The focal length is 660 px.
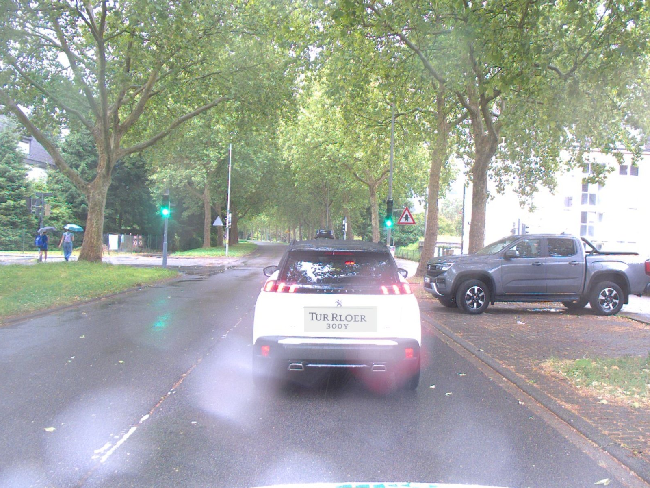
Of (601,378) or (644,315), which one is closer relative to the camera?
(601,378)

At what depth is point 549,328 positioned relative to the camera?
12149 mm

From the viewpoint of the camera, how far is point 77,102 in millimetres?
30093

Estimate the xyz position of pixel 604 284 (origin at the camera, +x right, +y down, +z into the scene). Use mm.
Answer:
(6546, 891, 15120)

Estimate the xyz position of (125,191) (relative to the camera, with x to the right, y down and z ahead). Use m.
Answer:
(-19.29, -4.82, 64.46)

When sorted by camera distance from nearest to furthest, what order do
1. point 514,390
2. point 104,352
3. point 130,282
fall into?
1. point 514,390
2. point 104,352
3. point 130,282

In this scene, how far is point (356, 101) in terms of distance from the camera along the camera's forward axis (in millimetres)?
30424

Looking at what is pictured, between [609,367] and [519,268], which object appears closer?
[609,367]

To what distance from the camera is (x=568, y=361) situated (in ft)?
27.7

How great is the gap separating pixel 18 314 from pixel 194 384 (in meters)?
7.15

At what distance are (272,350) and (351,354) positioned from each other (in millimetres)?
767

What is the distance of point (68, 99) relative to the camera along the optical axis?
102 ft

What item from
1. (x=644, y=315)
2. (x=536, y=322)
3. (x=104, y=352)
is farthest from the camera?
(x=644, y=315)

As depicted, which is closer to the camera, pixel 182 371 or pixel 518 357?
pixel 182 371

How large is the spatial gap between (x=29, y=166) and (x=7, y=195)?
33.4ft

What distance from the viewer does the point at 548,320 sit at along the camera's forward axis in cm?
1379

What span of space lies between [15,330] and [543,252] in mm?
10972

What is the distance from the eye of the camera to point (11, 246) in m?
48.8

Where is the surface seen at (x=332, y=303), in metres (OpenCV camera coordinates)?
(0.08, 0.54, 6.31)

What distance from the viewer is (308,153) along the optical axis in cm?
4871

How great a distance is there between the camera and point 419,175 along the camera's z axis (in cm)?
4433

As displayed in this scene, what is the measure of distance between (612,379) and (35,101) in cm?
3213

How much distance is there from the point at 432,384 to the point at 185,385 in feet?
7.98
